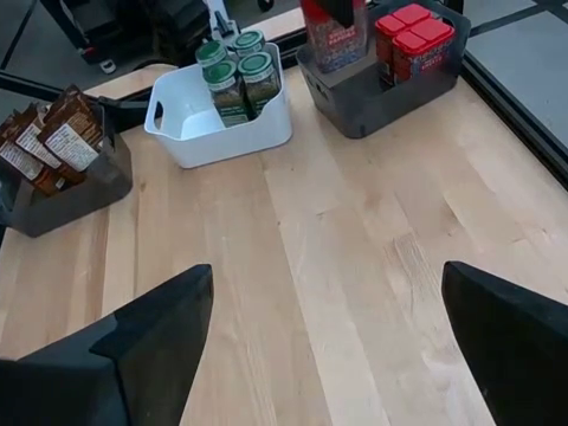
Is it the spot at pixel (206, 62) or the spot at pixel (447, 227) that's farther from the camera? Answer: spot at pixel (206, 62)
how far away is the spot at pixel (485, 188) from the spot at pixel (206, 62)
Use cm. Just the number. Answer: 37.9
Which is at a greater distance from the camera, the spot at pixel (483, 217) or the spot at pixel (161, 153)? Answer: spot at pixel (161, 153)
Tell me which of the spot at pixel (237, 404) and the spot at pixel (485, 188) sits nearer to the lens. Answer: spot at pixel (237, 404)
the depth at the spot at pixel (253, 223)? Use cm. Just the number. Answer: 47.5
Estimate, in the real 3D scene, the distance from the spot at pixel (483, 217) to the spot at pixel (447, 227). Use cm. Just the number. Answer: 3.8
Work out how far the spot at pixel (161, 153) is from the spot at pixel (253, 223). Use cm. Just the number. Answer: 22.9
